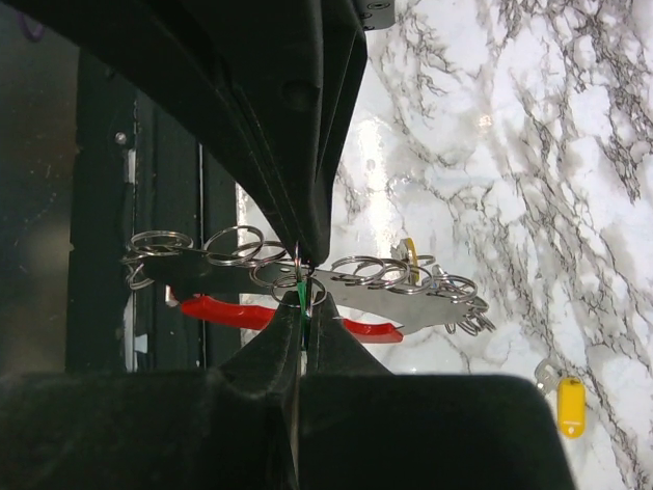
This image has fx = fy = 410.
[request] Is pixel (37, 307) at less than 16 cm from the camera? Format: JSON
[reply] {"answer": false}
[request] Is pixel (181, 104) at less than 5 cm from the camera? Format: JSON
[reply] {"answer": false}
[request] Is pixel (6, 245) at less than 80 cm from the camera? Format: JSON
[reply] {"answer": true}
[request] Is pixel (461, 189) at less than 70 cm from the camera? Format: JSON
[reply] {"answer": true}
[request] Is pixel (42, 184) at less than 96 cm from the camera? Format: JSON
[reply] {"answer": true}
